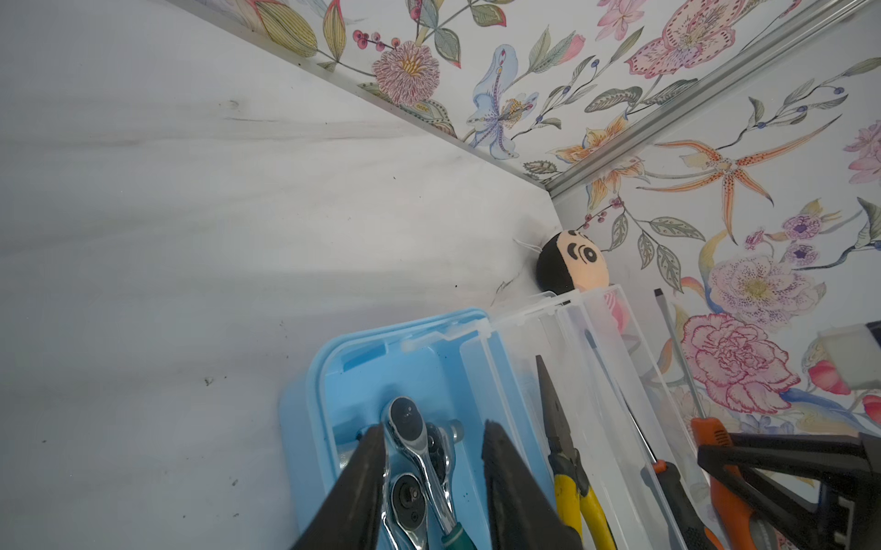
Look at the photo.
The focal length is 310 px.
Prompt: Taking the yellow-handled pliers near [573, 491] as zero, is the gripper's sideways error toward the camera's right or left?
Response: left

Prompt: Pushing the orange-handled screwdriver near [750, 533] from its left side in the image, would it travel toward the middle or the edge of the photo?
Response: the edge

Prompt: If a text caption were centered exactly between the yellow-handled pliers near [573, 491] and the orange-handled screwdriver near [750, 533], on which side of the caption would the orange-handled screwdriver near [750, 533] be: right or left?
Response: right

